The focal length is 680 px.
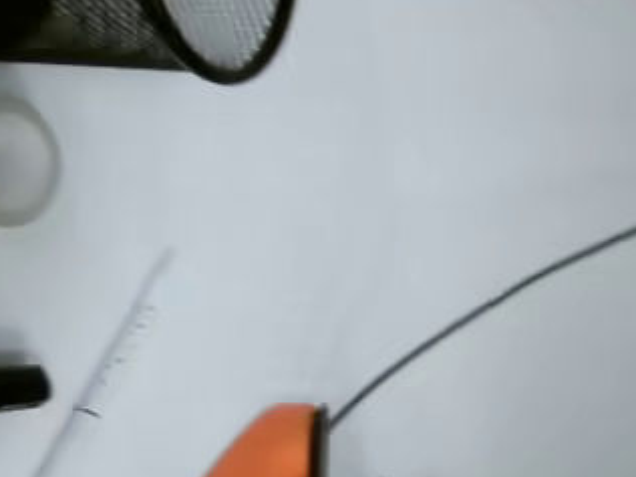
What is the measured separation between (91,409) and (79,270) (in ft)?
0.217

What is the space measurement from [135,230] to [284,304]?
173 mm

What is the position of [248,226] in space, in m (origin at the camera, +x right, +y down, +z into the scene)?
(-0.043, -0.008, 0.438)

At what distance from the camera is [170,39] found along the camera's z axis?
0.620 feet

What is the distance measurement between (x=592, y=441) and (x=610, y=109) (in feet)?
1.304

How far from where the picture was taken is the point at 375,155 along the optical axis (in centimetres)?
62.7

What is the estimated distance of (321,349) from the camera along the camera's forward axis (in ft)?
1.838

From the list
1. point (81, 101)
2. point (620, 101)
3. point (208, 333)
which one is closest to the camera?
point (81, 101)

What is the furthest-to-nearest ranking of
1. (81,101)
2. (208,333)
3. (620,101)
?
(620,101), (208,333), (81,101)

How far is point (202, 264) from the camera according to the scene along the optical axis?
0.394 m

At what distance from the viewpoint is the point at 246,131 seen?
0.425 meters

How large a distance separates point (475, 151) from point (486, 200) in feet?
0.164

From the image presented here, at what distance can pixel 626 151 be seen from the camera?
544 millimetres

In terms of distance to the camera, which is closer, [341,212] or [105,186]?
[105,186]

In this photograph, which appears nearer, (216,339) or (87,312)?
(87,312)

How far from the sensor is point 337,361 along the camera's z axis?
1.955 feet

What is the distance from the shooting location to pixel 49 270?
297 mm

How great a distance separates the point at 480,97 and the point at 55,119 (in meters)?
0.372

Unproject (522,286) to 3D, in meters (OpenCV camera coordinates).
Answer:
(0.197, 0.047, 0.646)

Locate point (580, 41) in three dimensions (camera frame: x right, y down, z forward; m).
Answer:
(0.200, -0.151, 0.510)

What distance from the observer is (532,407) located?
2.438 feet

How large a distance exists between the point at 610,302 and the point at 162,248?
45.1 centimetres
